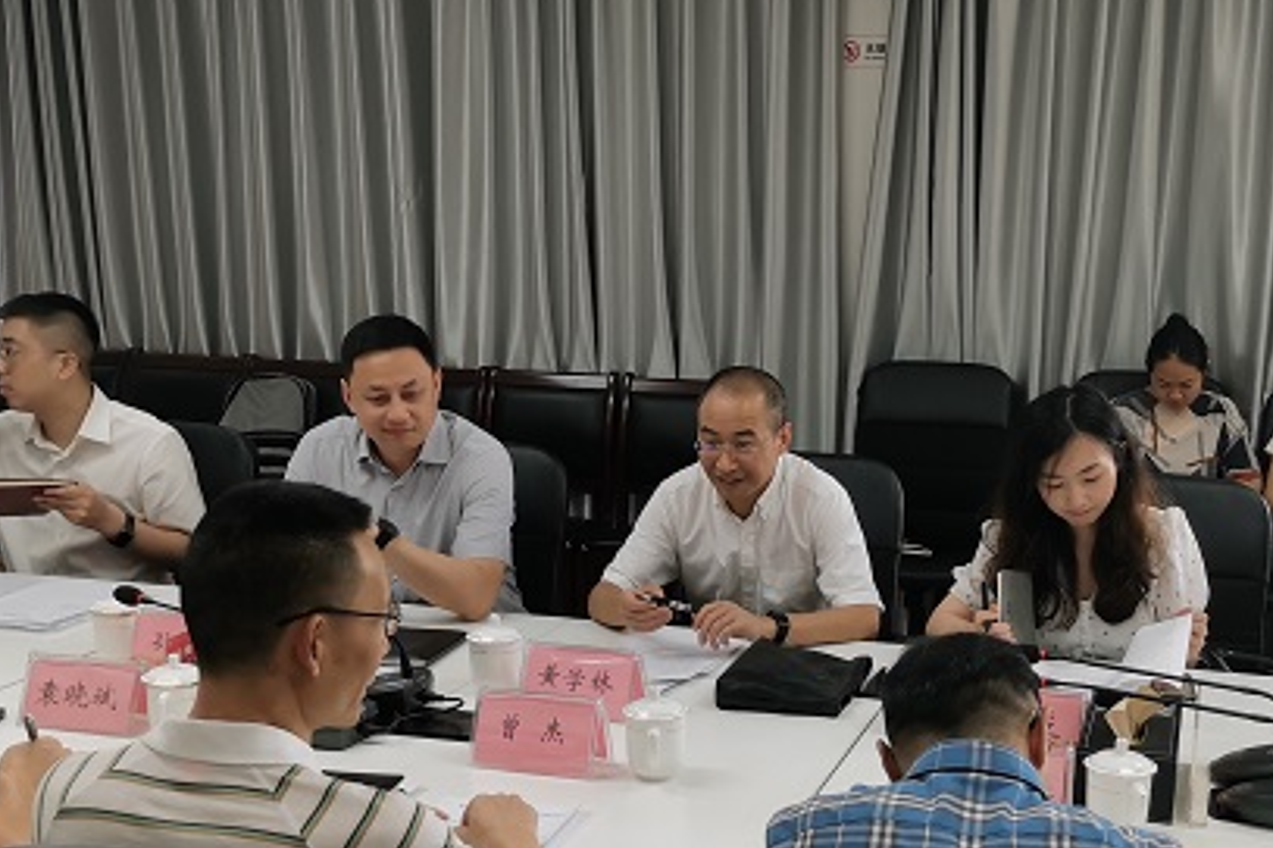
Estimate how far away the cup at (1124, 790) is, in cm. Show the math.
Edges: (1122, 744), (1122, 826)
Physical span ≈ 10.3 cm
Span in pixels = 826 − 744 = 82 px
Focal length ≈ 1830 px
Distance = focal length × physical span / span in pixels = 1830 × 10.3 / 82 = 229.9 cm
